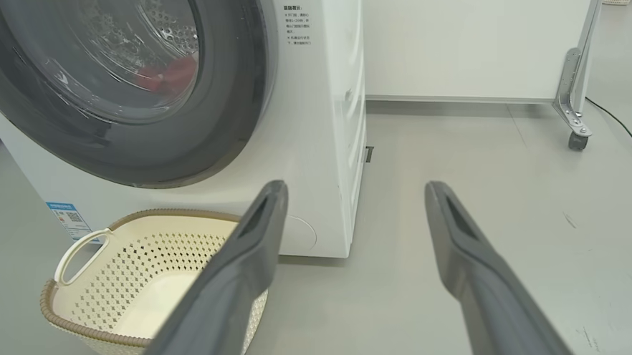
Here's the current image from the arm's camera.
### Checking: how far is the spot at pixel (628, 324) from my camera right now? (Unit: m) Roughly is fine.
0.52

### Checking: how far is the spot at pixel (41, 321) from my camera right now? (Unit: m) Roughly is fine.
0.65

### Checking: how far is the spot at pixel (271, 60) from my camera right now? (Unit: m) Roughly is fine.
0.45

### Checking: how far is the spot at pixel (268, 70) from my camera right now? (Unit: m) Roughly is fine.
0.42

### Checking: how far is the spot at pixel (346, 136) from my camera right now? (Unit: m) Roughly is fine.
0.60

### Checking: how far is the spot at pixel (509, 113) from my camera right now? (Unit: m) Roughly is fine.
1.14

